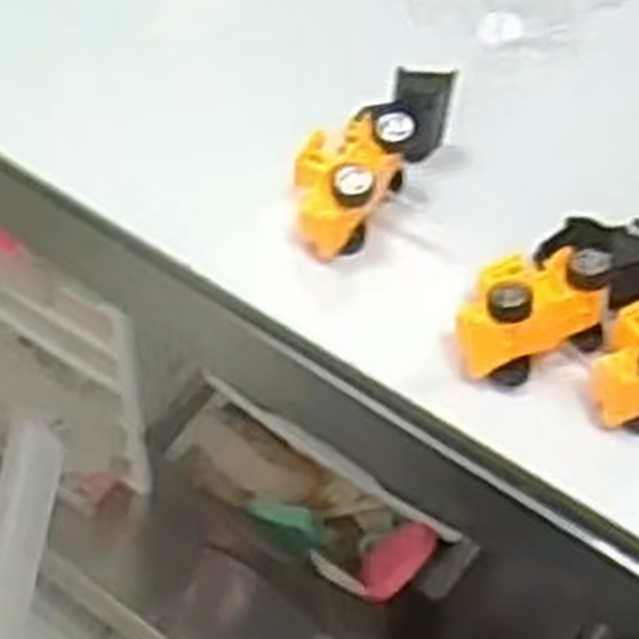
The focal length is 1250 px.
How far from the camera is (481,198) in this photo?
0.498m

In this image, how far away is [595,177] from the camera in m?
0.507

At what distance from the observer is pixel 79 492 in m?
1.056

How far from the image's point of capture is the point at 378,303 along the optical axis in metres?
0.481

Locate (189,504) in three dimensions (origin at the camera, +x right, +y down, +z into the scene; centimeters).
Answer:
(-11.2, 15.9, 107.0)

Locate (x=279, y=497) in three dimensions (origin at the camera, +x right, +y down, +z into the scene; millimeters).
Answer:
(-32, 141, 991)

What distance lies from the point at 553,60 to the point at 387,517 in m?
0.528

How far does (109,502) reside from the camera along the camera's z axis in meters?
1.086

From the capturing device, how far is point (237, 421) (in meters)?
1.006

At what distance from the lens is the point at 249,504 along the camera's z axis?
0.992 m

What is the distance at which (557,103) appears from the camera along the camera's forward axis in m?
0.529

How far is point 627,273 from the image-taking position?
17.97 inches

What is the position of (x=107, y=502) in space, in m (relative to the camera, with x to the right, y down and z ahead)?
(-0.186, 0.161, 1.085)
